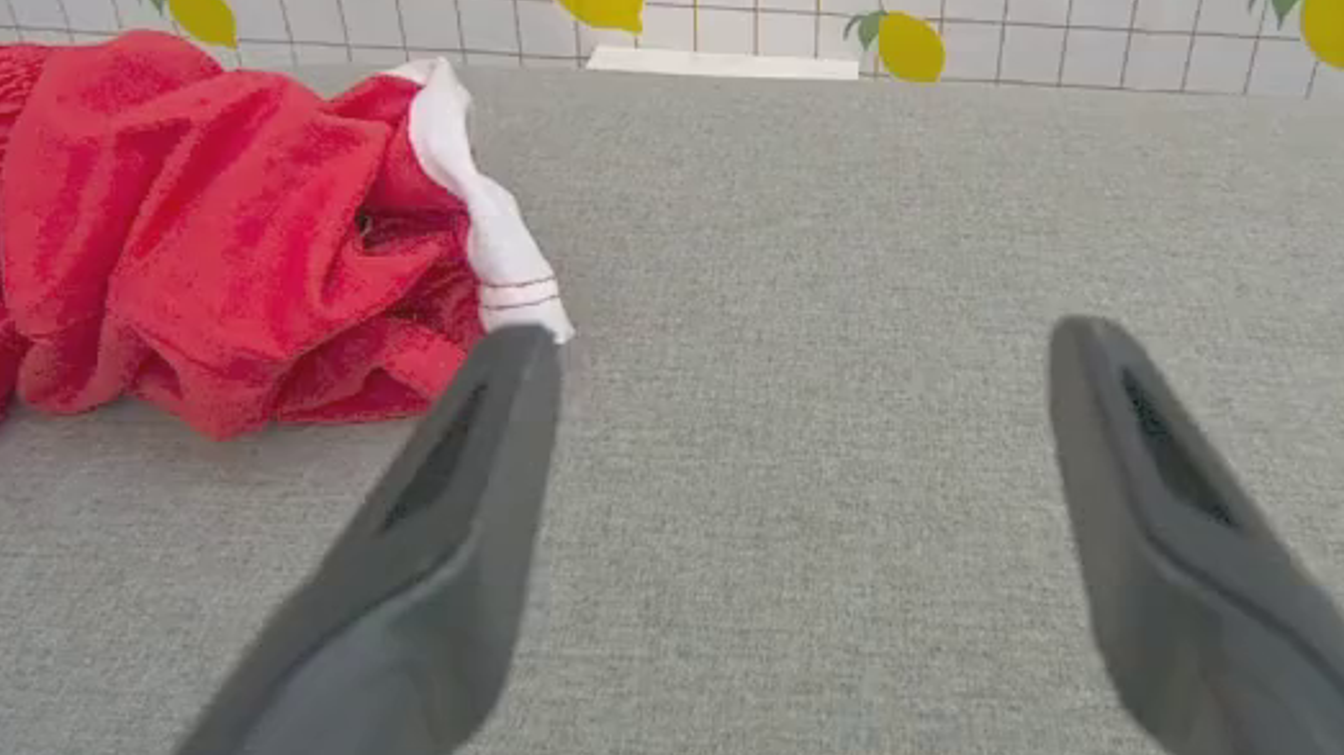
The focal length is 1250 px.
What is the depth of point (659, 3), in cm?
100.4
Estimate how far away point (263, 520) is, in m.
0.29
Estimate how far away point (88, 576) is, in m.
0.28
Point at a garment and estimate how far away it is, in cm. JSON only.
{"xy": [191, 237], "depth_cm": 28.6}
